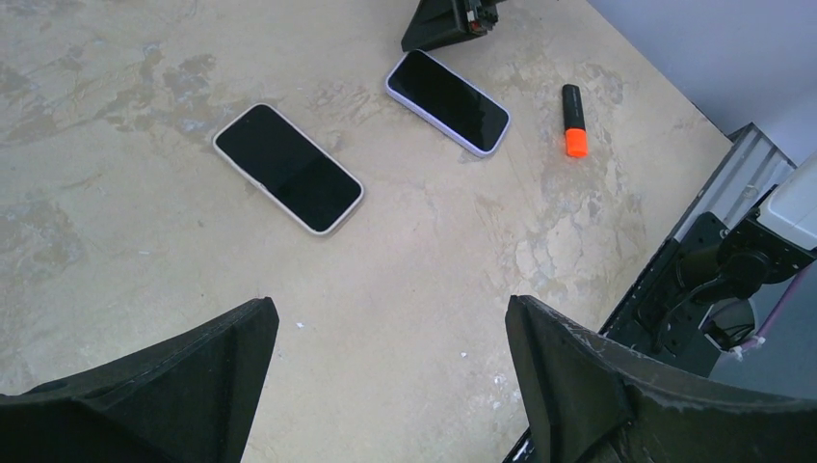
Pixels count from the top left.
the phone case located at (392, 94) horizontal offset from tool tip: Left: 2 cm.
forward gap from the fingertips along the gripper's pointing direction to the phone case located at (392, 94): 37 cm.
